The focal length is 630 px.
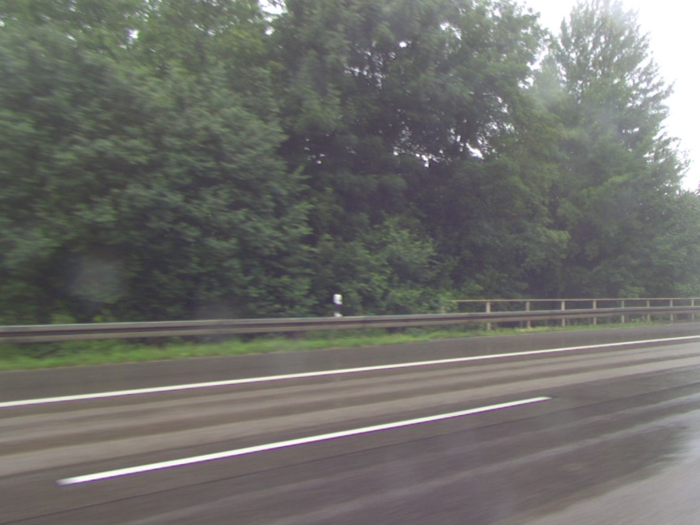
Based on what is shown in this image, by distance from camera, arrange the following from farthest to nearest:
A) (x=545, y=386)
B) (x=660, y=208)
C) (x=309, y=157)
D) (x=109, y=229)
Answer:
(x=660, y=208)
(x=309, y=157)
(x=109, y=229)
(x=545, y=386)

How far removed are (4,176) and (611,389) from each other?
43.7 ft

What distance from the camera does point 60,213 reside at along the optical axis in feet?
47.3

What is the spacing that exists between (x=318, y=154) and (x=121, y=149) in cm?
1121

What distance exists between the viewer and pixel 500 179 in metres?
23.3

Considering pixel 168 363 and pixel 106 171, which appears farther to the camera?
pixel 106 171

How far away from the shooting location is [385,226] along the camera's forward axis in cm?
2262

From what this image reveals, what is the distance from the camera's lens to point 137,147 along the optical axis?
15518 millimetres

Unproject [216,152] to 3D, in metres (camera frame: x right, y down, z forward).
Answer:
(-3.51, -2.79, 17.38)

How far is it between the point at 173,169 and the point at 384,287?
31.0 ft

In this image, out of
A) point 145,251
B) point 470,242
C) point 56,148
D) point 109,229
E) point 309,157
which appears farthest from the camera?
point 470,242

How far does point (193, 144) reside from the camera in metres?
16.8

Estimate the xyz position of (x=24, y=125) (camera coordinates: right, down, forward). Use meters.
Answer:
(-6.53, -2.66, 13.61)

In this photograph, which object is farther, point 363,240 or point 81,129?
point 363,240

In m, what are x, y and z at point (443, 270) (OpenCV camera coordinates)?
(3.91, 0.30, 25.97)

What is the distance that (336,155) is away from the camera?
23.4 meters

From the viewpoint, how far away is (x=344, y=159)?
2341cm

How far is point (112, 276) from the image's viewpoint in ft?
53.6

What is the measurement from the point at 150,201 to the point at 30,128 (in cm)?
287

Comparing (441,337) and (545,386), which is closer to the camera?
(545,386)

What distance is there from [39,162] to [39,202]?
2.68 feet

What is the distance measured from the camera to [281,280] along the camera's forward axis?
19209mm

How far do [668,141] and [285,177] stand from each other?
2685cm
